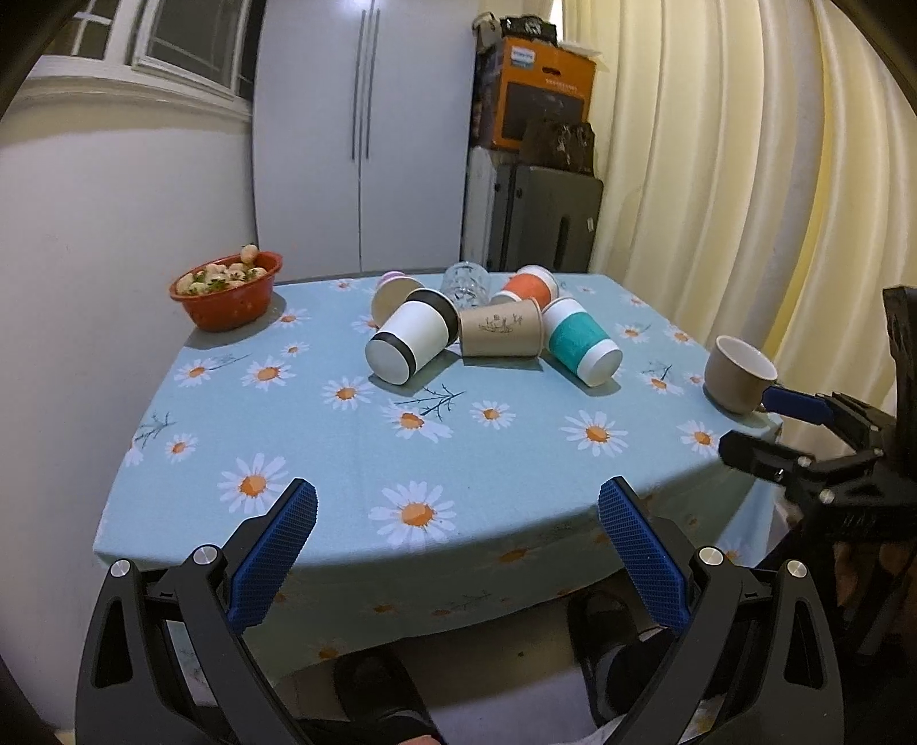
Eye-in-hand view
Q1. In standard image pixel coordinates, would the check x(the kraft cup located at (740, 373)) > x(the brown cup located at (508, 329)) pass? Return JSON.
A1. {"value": "yes"}

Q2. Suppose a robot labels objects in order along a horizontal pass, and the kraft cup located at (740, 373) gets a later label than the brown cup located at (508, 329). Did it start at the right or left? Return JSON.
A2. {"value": "left"}

